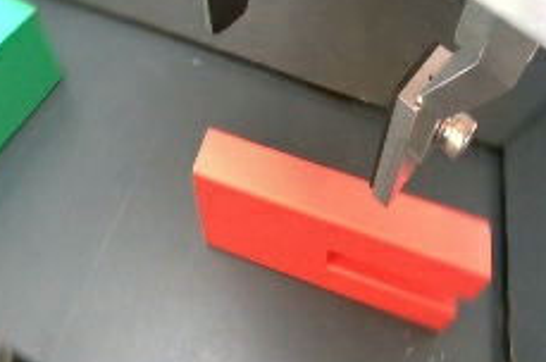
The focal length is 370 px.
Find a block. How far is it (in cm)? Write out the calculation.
Position in the image: (413, 260)
Edges: (197, 187), (485, 283)
Apparent size = sqrt((485 - 197)**2 + (283 - 187)**2) = 304 px
Physical size ~ 14.7 cm
Distance = focal length * physical size / apparent size = 370 * 14.7 / 304 = 17.9 cm
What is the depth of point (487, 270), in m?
0.173
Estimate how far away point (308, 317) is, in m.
0.224
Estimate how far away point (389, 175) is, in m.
0.131
